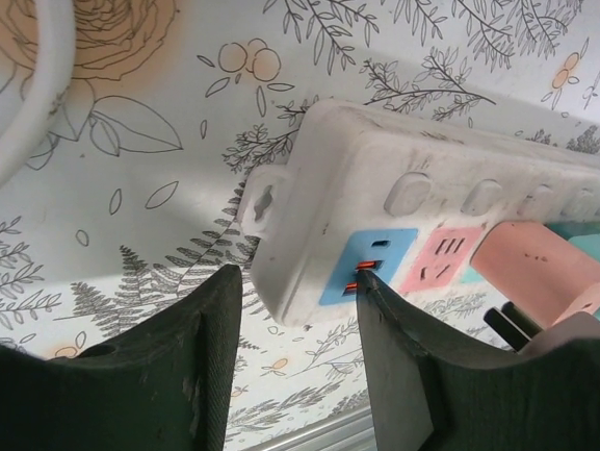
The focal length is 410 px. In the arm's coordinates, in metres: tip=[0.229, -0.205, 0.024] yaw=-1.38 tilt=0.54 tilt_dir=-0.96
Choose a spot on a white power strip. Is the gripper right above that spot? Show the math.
White power strip: pixel (402, 194)
Going straight down, the gripper lands at: (296, 275)
Gap right in the picture: about 0.031 m
Gap up in the picture: about 0.034 m
Picture right, in the arm's axes = (cos(yaw), sin(yaw)) = (cos(-1.38), sin(-1.38)) = (0.190, -0.982)
Picture up, in the arm's axes = (-sin(yaw), cos(yaw)) = (0.982, 0.190)
Move = gap right * picture right + gap up * picture up = 0.031 * (0.190, -0.982) + 0.034 * (0.982, 0.190) = (0.039, -0.024) m
New position = tip + move = (0.229, -0.205) + (0.039, -0.024) = (0.268, -0.229) m
Length of the move = sqrt(0.039^2 + (-0.024)^2) = 0.046 m
Lined up (within 0.02 m)? 0.046 >= 0.02, so no
